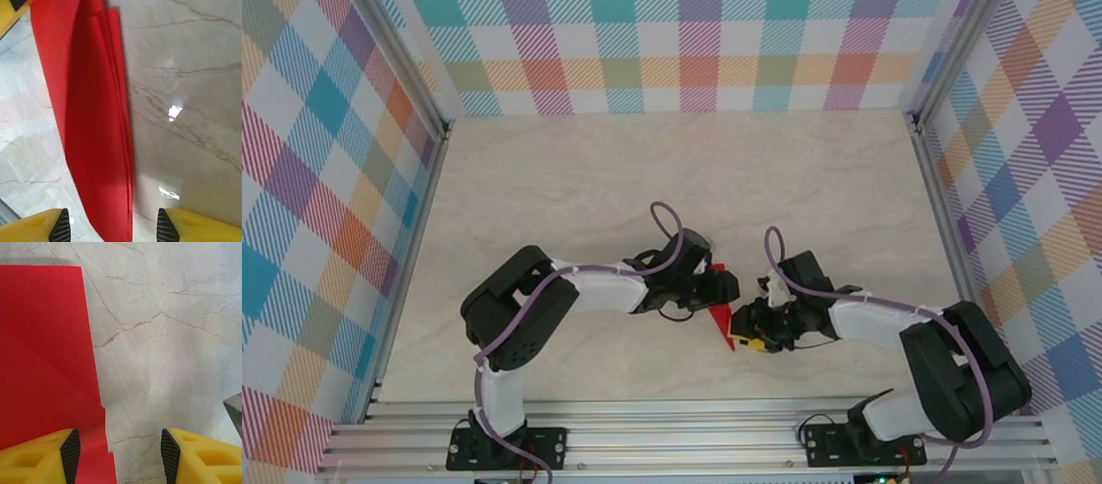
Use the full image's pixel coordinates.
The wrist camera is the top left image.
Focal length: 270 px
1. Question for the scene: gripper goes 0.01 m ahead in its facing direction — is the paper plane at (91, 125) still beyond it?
Yep
